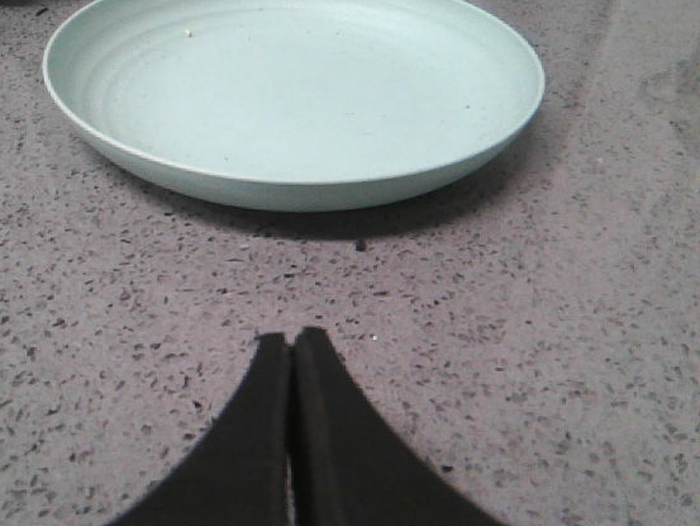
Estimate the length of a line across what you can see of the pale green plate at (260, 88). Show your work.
True size ≈ 18.4 cm
Opposite edges: (48, 88), (543, 88)
Size in the image = 543 - 48 = 495 px
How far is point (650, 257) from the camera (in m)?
0.204
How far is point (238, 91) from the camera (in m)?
0.276
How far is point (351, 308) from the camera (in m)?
0.182
